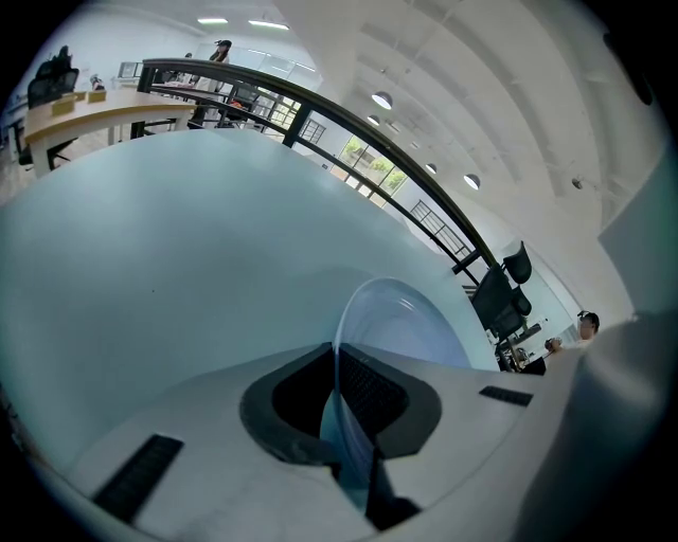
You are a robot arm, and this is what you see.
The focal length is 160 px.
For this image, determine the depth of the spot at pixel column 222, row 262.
Close to 11.2 cm.

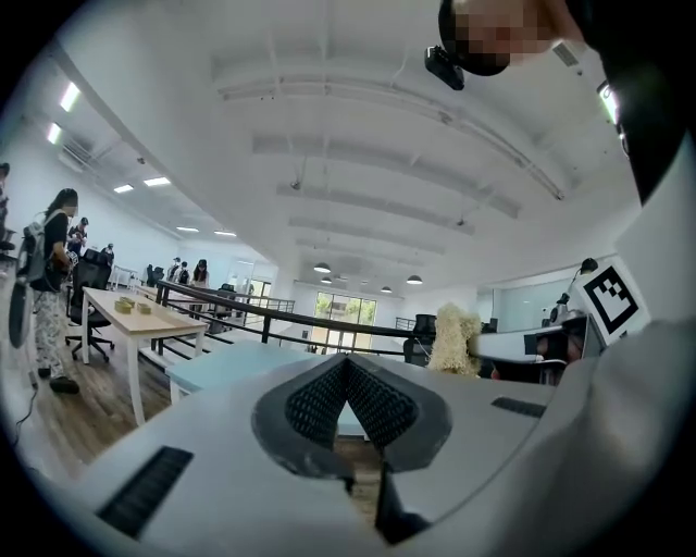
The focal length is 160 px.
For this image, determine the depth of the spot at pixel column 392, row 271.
Close to 697.0 cm.

